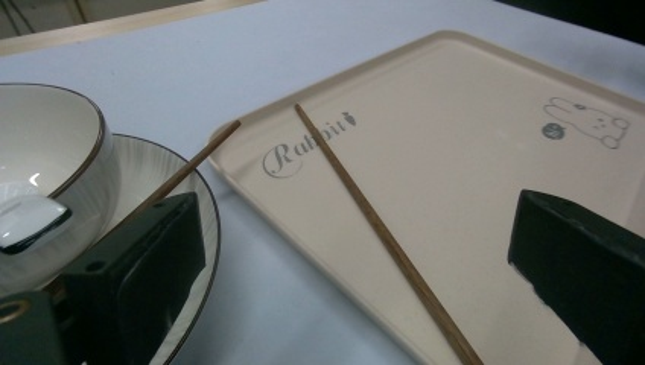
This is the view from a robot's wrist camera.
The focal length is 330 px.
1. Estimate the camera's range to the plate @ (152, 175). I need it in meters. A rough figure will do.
about 0.20 m
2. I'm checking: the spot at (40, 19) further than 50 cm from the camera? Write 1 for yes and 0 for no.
1
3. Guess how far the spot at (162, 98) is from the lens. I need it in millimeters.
about 290 mm
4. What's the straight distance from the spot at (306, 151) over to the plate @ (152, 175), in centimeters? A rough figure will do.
about 11 cm
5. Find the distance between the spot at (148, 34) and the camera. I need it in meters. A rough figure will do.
about 0.38 m
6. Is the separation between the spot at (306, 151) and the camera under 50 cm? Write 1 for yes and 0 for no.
1
